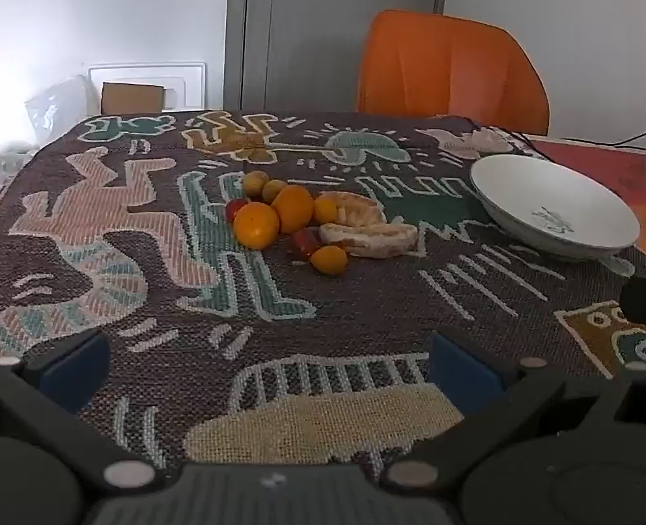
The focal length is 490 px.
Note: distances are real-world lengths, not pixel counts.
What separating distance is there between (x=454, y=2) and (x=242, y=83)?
0.94 meters

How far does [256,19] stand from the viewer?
1.69 m

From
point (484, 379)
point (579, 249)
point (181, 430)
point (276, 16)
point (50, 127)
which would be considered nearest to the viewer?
point (484, 379)

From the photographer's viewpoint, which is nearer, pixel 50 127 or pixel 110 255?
pixel 110 255

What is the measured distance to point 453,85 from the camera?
1.02 m

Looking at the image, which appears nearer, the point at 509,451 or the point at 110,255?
the point at 509,451

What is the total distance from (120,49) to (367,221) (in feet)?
5.31

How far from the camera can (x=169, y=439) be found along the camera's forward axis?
0.24 metres

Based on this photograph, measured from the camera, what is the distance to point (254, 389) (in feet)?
0.93

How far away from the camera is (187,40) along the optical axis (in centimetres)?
166.9

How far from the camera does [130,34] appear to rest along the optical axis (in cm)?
159.7

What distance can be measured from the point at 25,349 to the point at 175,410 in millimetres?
114

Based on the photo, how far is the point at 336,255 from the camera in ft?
1.27

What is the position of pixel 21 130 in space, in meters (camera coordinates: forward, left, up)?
(1.673, 1.247, 0.530)

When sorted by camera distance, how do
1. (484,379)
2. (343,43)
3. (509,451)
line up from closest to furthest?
1. (509,451)
2. (484,379)
3. (343,43)

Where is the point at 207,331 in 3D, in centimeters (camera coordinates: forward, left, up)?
(31.6, 7.6, -4.7)

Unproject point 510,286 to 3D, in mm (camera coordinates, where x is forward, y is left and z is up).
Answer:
(402, -164, -24)

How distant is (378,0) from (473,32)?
3.016ft

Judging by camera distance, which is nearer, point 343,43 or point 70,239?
point 70,239

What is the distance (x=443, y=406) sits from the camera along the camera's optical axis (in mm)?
291

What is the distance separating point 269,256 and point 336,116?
38.6cm

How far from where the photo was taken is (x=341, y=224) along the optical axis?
45.4cm
